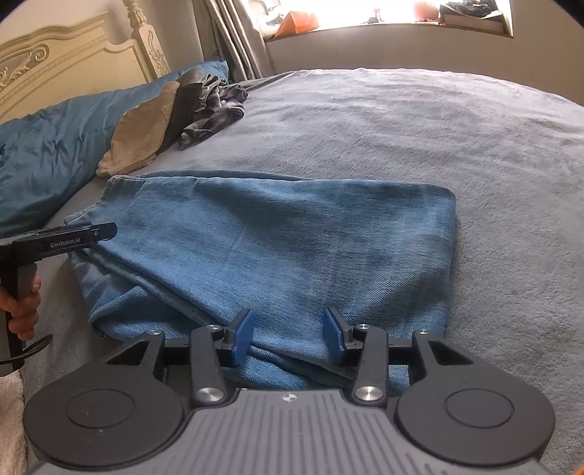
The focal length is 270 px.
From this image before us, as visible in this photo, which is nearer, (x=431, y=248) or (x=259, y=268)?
(x=431, y=248)

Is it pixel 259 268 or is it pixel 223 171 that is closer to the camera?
pixel 259 268

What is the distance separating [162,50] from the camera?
3.633 feet

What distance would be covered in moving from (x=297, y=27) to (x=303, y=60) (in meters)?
0.226

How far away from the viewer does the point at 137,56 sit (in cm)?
100.6

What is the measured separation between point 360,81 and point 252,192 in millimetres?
497

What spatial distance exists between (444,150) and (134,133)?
0.684 m

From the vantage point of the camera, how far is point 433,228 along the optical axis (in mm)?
163

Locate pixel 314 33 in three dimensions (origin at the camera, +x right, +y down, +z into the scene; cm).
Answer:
(14.6, -122.2, 117.7)

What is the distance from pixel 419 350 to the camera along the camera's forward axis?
7.6 centimetres

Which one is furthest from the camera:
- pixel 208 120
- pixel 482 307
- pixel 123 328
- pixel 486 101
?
pixel 208 120

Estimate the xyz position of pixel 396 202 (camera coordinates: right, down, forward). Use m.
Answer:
(0.080, -0.035, 0.190)

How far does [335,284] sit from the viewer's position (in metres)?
0.173

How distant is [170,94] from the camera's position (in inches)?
21.01

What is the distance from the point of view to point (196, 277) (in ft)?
0.635

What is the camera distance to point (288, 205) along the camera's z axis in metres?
0.218

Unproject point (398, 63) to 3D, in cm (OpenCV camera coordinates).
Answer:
(56.1, -96.1, 107.8)

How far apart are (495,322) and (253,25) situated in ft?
5.907

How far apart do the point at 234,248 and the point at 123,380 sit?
16.4 cm

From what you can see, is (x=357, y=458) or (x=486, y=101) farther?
(x=486, y=101)

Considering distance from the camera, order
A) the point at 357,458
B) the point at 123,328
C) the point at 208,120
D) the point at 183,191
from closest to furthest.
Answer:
the point at 357,458 → the point at 123,328 → the point at 183,191 → the point at 208,120

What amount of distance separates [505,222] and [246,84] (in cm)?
87.3

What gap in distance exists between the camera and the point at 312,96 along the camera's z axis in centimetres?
50.2
